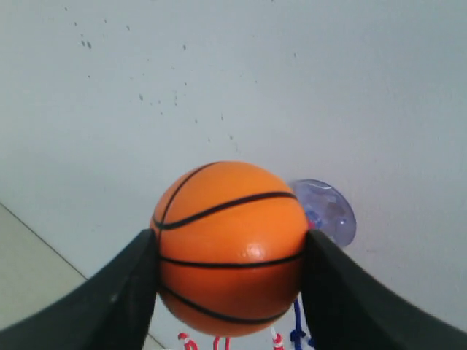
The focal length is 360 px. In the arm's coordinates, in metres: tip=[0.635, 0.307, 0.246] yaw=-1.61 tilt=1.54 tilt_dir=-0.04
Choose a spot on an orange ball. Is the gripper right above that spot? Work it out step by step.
Orange ball: pixel (230, 247)
Going straight down, the gripper lands at: (230, 255)
Offset right in the image ≈ 0.002 m
Offset up in the image ≈ -0.016 m (measured parallel to the ground, though from here the point appears above the landing spot)
Image right, in the arm's axes = (cos(yaw), sin(yaw)) = (cos(-1.61), sin(-1.61)) = (-0.039, -0.999)
Image up, in the arm's axes = (-sin(yaw), cos(yaw)) = (0.999, -0.039)
Move = offset right · image right + offset up · image up = 0.002 · (-0.039, -0.999) + (-0.016) · (0.999, -0.039) = (-0.016, -0.001) m
Goal = tip + move = (0.635, 0.307) + (-0.016, -0.001) = (0.619, 0.306) m
Length of the move = √((-0.016)² + (-0.001)²) = 0.016 m
Lined up (within 0.02 m)? 0.016 < 0.02, so yes
